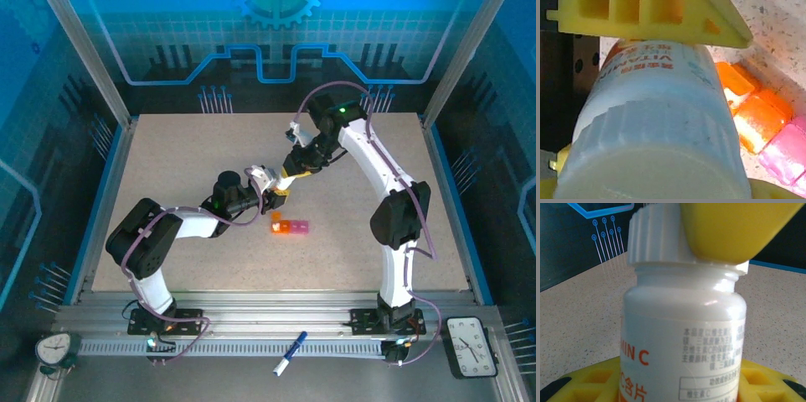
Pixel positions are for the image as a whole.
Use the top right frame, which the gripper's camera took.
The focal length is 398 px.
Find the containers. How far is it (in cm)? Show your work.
Pixel: (783, 138)
Edge pixels: (759, 160), (796, 117)
Apparent size = √((796 - 759)² + (160 - 117)²) = 57 px
Physical size ≈ 3.9 cm
Depth = focal length × physical size / apparent size = 398 × 3.9 / 57 = 27.2 cm
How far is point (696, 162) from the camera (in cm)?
7.4
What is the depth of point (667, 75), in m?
0.100
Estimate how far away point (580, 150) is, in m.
0.079
